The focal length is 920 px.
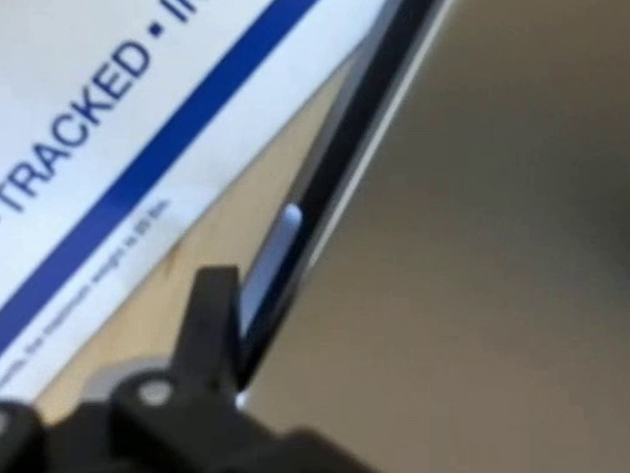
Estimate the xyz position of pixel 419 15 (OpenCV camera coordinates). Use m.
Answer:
(0.019, -0.040, 0.164)

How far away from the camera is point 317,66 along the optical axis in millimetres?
165

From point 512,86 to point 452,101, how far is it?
1.2 centimetres

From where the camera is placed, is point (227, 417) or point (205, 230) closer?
point (227, 417)

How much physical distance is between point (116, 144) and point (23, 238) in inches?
0.97

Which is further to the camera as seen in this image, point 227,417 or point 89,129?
point 89,129

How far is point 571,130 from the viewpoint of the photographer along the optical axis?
0.180 meters

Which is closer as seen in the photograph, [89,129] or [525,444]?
[89,129]

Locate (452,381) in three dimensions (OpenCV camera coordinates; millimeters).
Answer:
(30, 31, 200)

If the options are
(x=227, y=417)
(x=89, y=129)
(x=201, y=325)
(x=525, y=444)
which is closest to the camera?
(x=227, y=417)

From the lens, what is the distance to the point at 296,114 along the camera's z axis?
0.552 ft

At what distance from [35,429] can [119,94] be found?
7.0 cm

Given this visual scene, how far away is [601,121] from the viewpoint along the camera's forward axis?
0.180 m

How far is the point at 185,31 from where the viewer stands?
157 mm

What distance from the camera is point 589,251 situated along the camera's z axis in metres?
0.193

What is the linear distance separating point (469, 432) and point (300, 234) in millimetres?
65

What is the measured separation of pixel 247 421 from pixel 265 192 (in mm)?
70

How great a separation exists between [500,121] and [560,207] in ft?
0.080

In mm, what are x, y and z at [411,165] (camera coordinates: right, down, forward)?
(19, -14, 176)

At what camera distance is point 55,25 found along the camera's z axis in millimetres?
152

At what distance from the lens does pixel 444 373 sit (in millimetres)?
199

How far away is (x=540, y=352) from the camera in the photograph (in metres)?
0.202

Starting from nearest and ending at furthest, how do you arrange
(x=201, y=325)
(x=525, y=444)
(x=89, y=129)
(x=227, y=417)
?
(x=227, y=417), (x=201, y=325), (x=89, y=129), (x=525, y=444)
